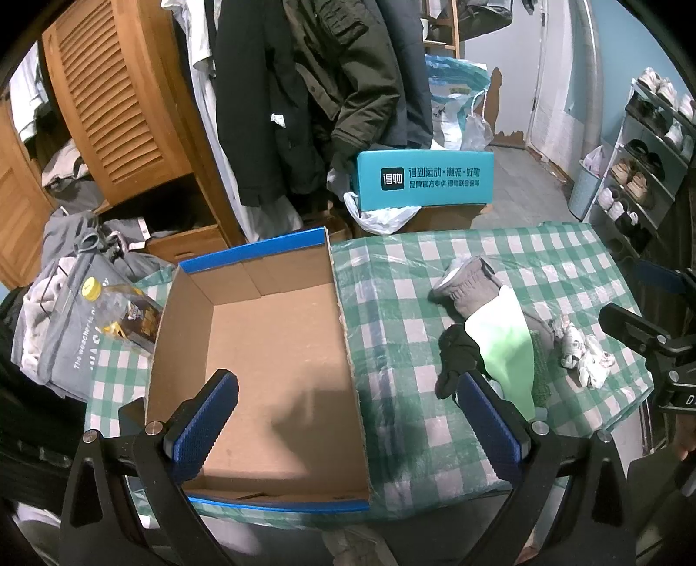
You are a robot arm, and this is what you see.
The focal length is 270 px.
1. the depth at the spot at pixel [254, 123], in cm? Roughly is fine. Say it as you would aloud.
forty-seven centimetres
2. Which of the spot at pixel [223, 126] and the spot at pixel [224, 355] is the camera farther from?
the spot at pixel [223, 126]
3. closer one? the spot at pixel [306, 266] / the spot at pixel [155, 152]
the spot at pixel [306, 266]
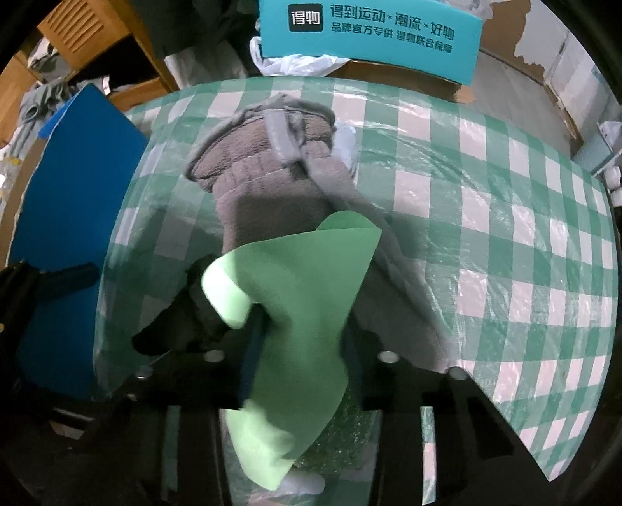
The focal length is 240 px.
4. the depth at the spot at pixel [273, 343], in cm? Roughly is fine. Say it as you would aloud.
ten centimetres
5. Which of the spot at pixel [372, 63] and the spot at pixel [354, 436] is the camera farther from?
the spot at pixel [372, 63]
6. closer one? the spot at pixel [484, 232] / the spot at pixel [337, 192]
the spot at pixel [337, 192]
